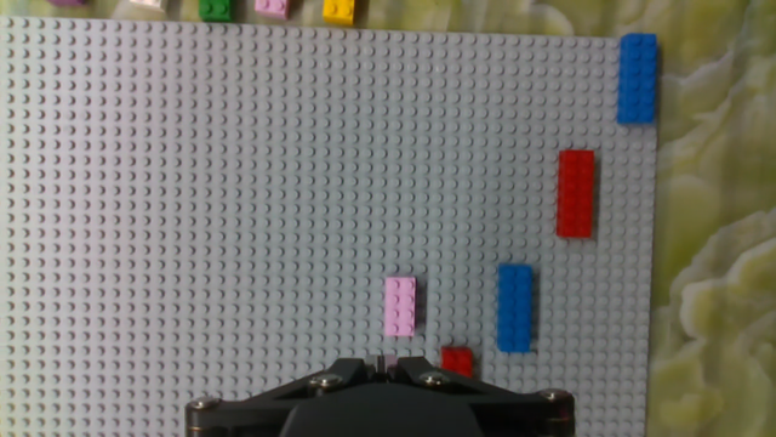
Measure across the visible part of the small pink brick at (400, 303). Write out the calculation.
Physical span ≈ 3.1 cm
Edges: (400, 278), (400, 335)
Span in the image = 335 - 278 = 57 px
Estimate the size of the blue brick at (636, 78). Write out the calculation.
Physical span ≈ 4.7 cm
Edges: (635, 122), (639, 34)
Span in the image = sqrt((639 - 635)^2 + (122 - 34)^2) = 88 px
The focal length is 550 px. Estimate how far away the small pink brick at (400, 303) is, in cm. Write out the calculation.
Distance = focal length * physical span / span in the image = 550 * 3.1 / 57 = 29.9 cm
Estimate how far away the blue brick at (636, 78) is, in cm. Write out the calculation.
Distance = focal length * physical span / span in the image = 550 * 4.7 / 88 = 29.4 cm
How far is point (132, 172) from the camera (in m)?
0.294
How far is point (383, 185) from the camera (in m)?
0.298
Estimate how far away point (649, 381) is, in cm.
31.2
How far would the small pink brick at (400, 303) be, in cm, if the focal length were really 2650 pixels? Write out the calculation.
Distance = focal length * physical span / span in the image = 2650 * 3.1 / 57 = 144.1 cm
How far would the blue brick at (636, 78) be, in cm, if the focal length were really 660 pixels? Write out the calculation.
Distance = focal length * physical span / span in the image = 660 * 4.7 / 88 = 35.2 cm
